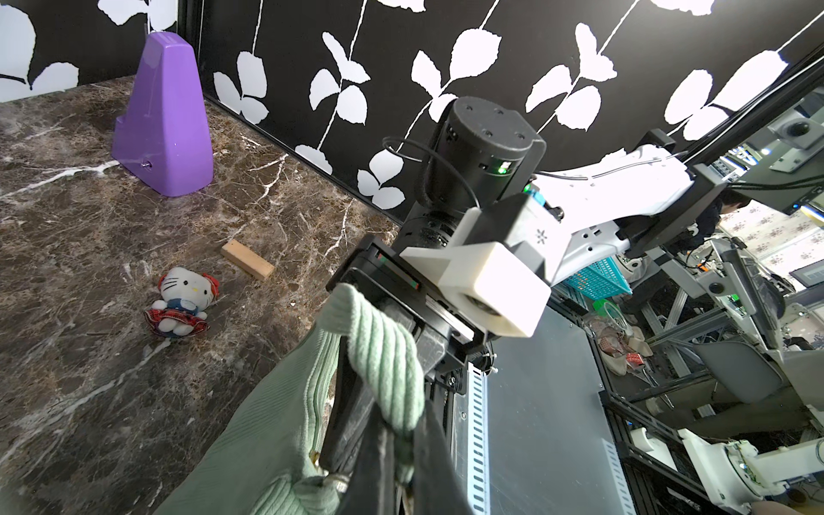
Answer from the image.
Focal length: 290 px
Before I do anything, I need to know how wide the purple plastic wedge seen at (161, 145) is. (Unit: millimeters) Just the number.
119

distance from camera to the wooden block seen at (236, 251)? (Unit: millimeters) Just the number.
441

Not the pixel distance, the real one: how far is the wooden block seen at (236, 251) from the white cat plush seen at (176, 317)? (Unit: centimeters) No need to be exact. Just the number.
14

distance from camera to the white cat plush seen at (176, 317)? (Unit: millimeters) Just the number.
320

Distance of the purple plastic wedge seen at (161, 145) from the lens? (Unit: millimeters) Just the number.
402

